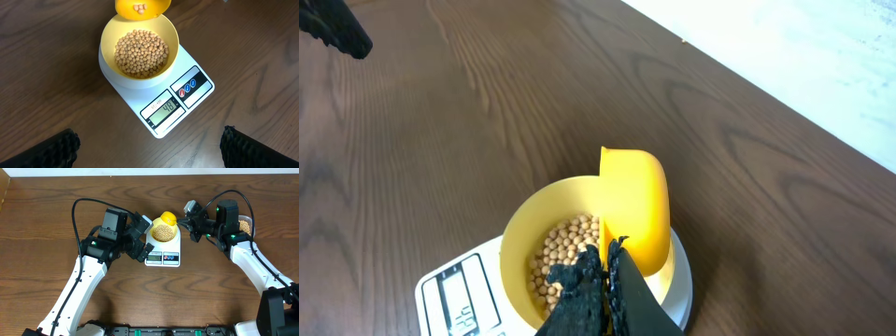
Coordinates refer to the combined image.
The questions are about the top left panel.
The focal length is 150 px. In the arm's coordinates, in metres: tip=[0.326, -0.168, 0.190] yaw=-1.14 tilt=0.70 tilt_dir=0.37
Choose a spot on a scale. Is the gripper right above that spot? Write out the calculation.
Scale: at (156, 93)
Going straight down, the gripper lands at: (145, 127)
Gap right in the picture ≈ 0.020 m
Gap up in the picture ≈ 0.060 m
Picture right, in the arm's axes = (cos(yaw), sin(yaw)) = (cos(-1.14), sin(-1.14)) = (0.418, -0.909)
Picture up, in the arm's axes = (-sin(yaw), cos(yaw)) = (0.909, 0.418)
Move = gap right · picture right + gap up · picture up = 0.020 · (0.418, -0.909) + 0.060 · (0.909, 0.418) = (0.063, 0.007) m
New position = tip + move = (0.326, -0.168) + (0.063, 0.007) = (0.389, -0.161) m
Distance to move = √(0.063² + 0.007²) = 0.063 m
Lined up (within 0.02 m)? 0.063 ≥ 0.02, so no
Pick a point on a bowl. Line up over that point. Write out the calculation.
Bowl: at (139, 46)
Going straight down, the gripper lands at: (145, 127)
Gap right in the picture ≈ -0.012 m
Gap up in the picture ≈ 0.137 m
Picture right, in the arm's axes = (cos(yaw), sin(yaw)) = (cos(-1.14), sin(-1.14)) = (0.418, -0.909)
Picture up, in the arm's axes = (-sin(yaw), cos(yaw)) = (0.909, 0.418)
Move = gap right · picture right + gap up · picture up = -0.012 · (0.418, -0.909) + 0.137 · (0.909, 0.418) = (0.120, 0.068) m
New position = tip + move = (0.326, -0.168) + (0.120, 0.068) = (0.446, -0.100) m
Distance to move = √(0.120² + 0.068²) = 0.138 m
Lined up already (within 0.02 m)? 0.138 ≥ 0.02, so no
